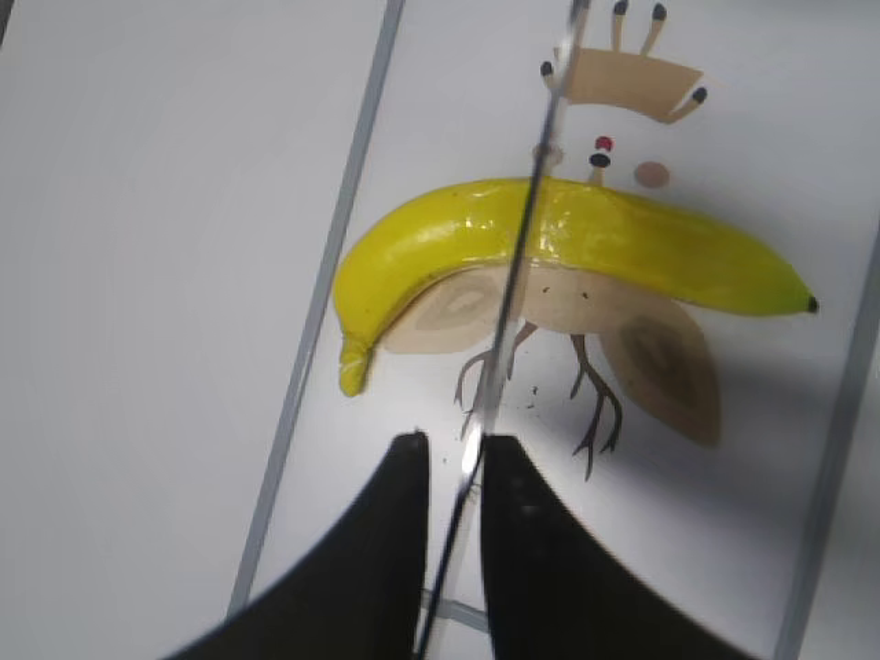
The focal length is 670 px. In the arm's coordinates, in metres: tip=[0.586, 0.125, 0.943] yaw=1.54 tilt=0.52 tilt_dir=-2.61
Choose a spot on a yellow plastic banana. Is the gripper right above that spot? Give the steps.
Yellow plastic banana: pixel (679, 253)
Going straight down, the gripper lands at: (565, 419)
Error right in the image ~ 0.044 m
Error up in the image ~ 0.062 m
Image right, in the arm's axes = (cos(yaw), sin(yaw)) = (cos(1.54), sin(1.54)) = (0.031, 1.000)
Image up, in the arm's axes = (-sin(yaw), cos(yaw)) = (-1.000, 0.031)
Move = error right * image right + error up * image up = 0.044 * (0.031, 1.000) + 0.062 * (-1.000, 0.031) = (-0.061, 0.046) m
New position = tip + move = (0.586, 0.125) + (-0.061, 0.046) = (0.525, 0.171) m
Distance to move = sqrt((-0.061)**2 + 0.046**2) = 0.076 m
Lined up (within 0.02 m)? 0.076 >= 0.02, so no
